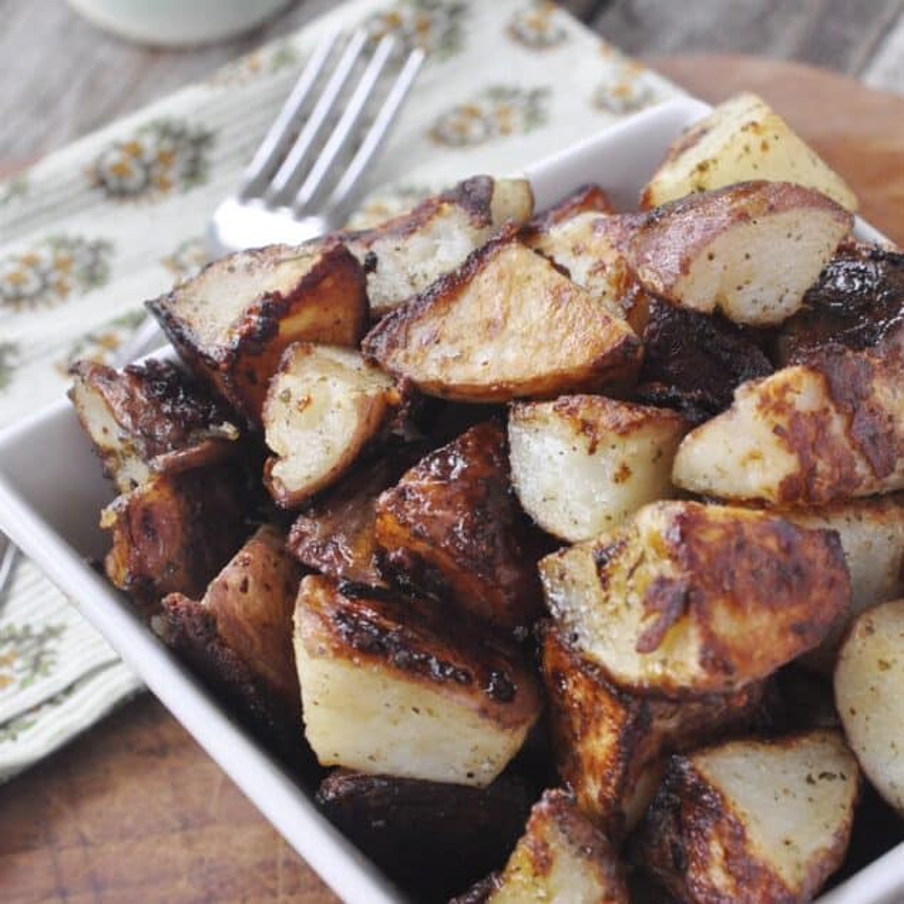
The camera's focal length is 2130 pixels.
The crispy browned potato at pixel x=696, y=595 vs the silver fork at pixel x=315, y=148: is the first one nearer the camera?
yes
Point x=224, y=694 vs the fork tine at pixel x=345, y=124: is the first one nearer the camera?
yes
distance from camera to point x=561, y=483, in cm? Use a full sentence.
Point x=561, y=483 lies at roughly 30.3 cm from the camera.
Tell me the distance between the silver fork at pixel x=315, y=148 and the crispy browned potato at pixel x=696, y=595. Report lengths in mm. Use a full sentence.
The real-world distance between the silver fork at pixel x=315, y=148 and the crispy browned potato at pixel x=696, y=595 is approximately 207 mm.
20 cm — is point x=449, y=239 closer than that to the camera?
no
